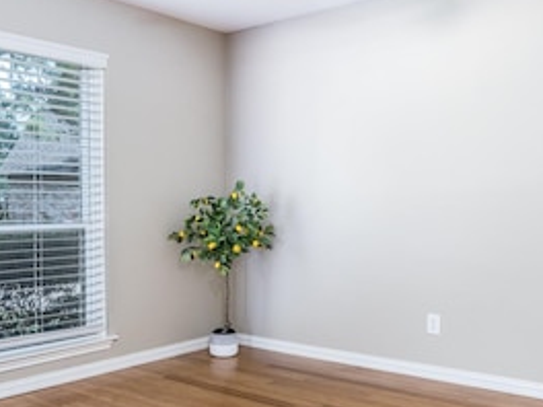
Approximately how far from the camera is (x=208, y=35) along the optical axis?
496cm

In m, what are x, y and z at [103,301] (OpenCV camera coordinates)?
(-1.17, 0.69, 4.16)

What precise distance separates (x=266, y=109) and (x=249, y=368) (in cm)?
204

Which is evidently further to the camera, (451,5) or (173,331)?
(173,331)

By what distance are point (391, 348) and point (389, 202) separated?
1015mm

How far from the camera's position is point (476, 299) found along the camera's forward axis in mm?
3745

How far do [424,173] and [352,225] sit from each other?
664 mm

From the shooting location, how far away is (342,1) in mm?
4237

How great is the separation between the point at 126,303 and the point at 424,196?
7.35 ft

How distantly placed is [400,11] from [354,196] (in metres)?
1.31

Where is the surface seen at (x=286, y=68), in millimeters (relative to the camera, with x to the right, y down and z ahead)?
(123, -1057, 4701)

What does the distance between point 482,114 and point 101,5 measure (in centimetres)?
267

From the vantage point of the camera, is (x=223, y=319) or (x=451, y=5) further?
(x=223, y=319)

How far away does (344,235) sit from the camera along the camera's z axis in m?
4.38

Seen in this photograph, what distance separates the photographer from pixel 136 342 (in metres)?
4.37

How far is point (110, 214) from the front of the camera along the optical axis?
13.8 feet

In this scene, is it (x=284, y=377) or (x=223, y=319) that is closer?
(x=284, y=377)

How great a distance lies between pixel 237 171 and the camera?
505 cm

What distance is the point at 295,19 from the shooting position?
15.2 ft

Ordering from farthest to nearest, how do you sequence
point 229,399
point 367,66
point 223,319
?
point 223,319 > point 367,66 > point 229,399

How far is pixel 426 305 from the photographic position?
3960mm

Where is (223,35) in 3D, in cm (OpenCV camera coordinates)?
(-41, -142, 508)

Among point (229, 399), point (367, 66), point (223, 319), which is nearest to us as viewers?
point (229, 399)
